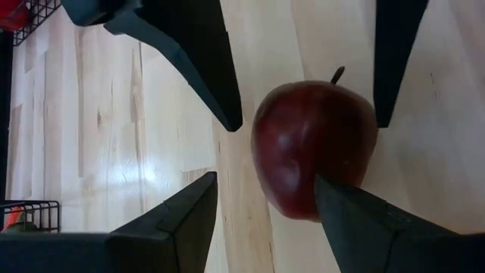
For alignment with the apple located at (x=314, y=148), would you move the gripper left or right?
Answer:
It's right for the apple located at (x=314, y=148).
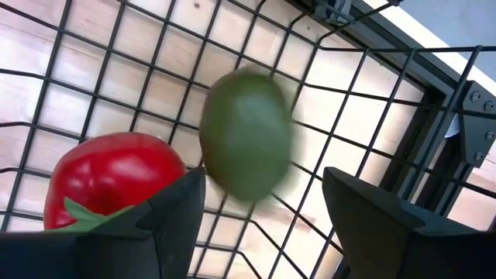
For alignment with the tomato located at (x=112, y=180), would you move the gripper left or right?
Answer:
It's left for the tomato located at (x=112, y=180).
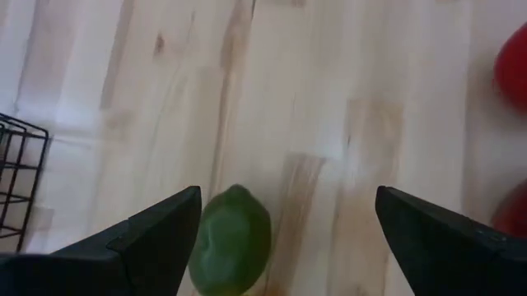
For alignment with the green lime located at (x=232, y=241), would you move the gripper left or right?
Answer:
It's left for the green lime located at (x=232, y=241).
